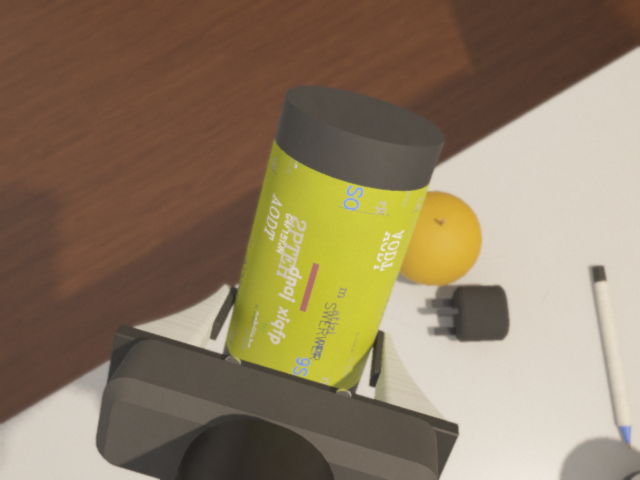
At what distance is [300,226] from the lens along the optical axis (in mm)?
224

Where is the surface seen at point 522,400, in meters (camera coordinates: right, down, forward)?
(0.151, 0.120, 0.528)

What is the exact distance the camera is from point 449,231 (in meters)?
0.50

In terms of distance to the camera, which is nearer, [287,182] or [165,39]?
[287,182]

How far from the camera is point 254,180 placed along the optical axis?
4.157 ft

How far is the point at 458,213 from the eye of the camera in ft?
1.66

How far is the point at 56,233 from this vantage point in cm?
123.3

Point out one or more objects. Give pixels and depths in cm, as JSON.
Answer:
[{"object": "charger", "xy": [475, 313], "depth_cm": 50.9}, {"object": "bottle", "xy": [330, 233], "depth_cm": 22.2}]

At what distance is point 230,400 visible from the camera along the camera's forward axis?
18.8cm

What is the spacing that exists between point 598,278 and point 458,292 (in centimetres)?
11.8

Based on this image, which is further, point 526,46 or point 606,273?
point 526,46

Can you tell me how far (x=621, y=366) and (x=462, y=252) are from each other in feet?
0.50

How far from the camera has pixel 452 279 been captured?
0.52 meters

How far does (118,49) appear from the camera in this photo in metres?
1.34

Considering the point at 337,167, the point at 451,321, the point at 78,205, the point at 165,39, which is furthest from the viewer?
the point at 165,39

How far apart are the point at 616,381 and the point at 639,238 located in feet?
0.40

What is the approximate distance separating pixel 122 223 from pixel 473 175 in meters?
0.81

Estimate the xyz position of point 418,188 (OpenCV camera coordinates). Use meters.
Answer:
(0.031, -0.016, 0.225)
